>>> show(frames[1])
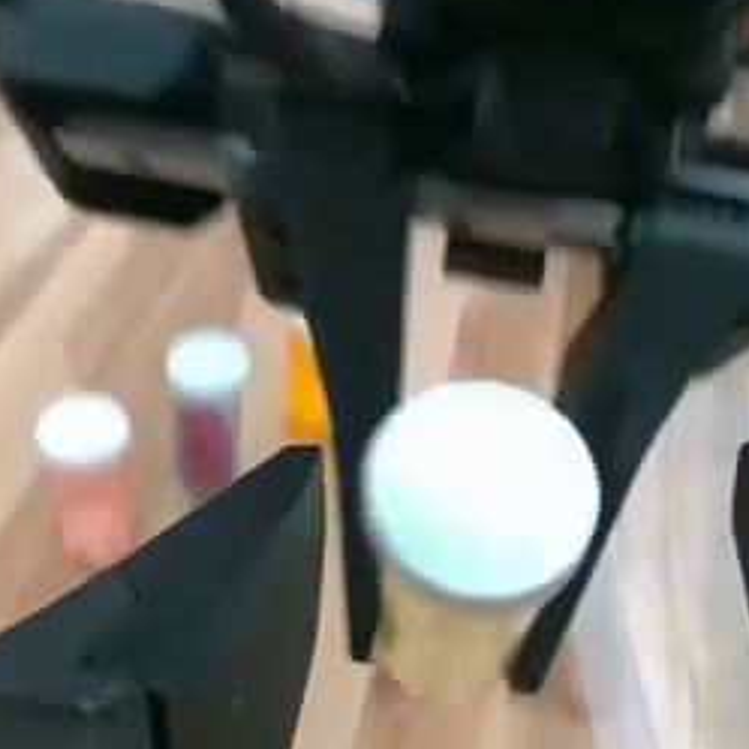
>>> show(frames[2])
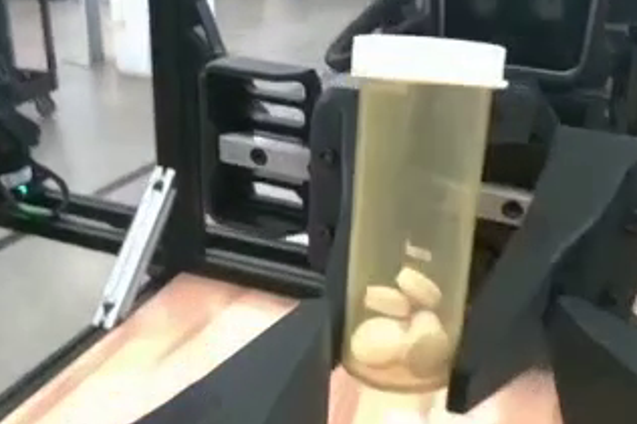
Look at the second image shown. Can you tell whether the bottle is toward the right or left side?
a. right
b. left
a
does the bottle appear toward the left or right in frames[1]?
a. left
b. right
a
